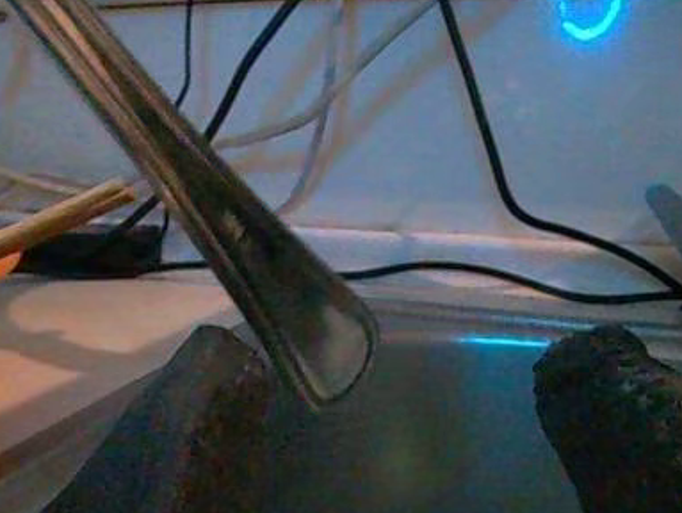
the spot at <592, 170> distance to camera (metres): 0.451
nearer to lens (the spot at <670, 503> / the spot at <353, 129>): spot at <670, 503>
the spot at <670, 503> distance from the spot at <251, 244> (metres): 0.092
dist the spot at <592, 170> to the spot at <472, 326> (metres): 0.128
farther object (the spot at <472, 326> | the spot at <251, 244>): spot at <472, 326>
